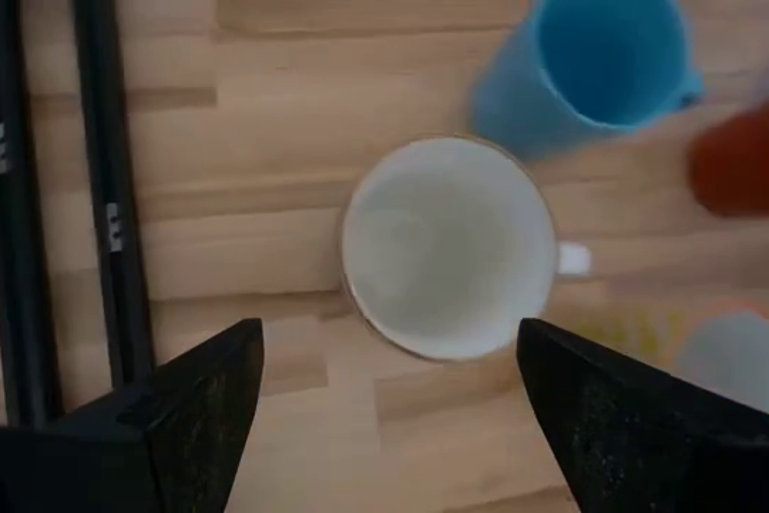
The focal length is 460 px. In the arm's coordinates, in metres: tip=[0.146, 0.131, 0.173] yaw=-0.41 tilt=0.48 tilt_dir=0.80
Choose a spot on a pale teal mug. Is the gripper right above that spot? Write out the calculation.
Pale teal mug: at (590, 73)
Spot straight below the gripper: (319, 320)
Error right in the image ≈ 0.155 m
Error up in the image ≈ 0.146 m
Image right, in the arm's axes = (cos(yaw), sin(yaw)) = (cos(-0.41), sin(-0.41)) = (0.917, -0.399)
Image up, in the arm's axes = (-sin(yaw), cos(yaw)) = (0.399, 0.917)
Move = error right × image right + error up × image up = 0.155 × (0.917, -0.399) + 0.146 × (0.399, 0.917) = (0.200, 0.072) m
Goal = tip + move = (0.146, 0.131) + (0.200, 0.072) = (0.346, 0.203) m
Length of the move = √(0.200² + 0.072²) = 0.213 m
Lined up (within 0.02 m)? 0.213 ≥ 0.02, so no
